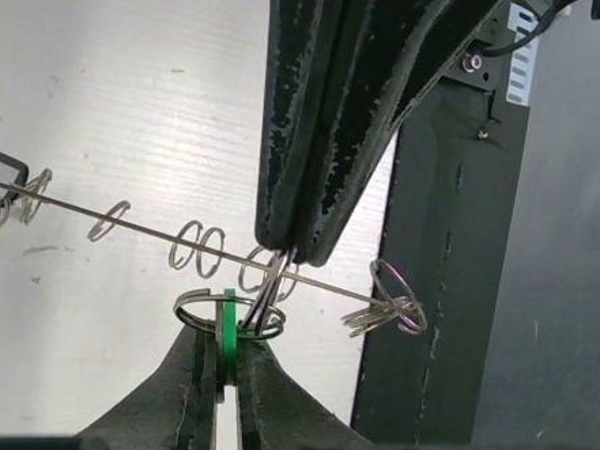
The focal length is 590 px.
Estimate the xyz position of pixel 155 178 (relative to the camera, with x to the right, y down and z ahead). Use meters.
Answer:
(-0.084, -0.027, 0.338)

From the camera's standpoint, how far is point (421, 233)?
17.93 inches

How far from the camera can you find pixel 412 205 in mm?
449

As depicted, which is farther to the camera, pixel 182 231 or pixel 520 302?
pixel 520 302

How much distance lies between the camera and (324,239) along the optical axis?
9.7cm

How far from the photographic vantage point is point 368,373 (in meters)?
0.439

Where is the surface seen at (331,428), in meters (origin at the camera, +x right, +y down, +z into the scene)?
(0.004, 0.027, 0.079)

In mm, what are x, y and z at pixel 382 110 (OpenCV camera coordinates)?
(11, -15, 81)

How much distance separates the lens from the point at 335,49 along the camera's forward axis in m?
0.078

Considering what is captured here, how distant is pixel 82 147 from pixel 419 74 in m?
0.249

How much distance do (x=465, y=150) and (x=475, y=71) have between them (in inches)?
2.28

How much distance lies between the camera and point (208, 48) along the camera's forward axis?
0.350m

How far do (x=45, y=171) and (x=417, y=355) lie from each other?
0.307 metres

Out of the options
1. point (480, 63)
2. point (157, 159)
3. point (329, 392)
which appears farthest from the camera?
point (480, 63)

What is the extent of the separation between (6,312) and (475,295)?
357mm

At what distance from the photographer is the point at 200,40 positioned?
34.7 centimetres

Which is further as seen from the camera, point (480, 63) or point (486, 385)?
point (486, 385)

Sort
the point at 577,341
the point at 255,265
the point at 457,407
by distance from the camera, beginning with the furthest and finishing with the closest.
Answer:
1. the point at 577,341
2. the point at 457,407
3. the point at 255,265

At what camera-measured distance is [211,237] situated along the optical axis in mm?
361

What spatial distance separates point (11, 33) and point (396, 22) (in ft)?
0.911

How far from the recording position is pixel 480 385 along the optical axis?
0.509 meters

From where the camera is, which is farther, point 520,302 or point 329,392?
point 520,302

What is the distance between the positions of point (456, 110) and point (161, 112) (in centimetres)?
23.4
